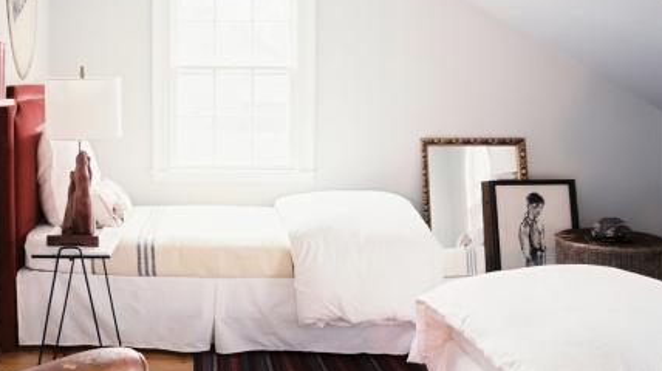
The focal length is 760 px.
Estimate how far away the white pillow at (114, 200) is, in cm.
402.0
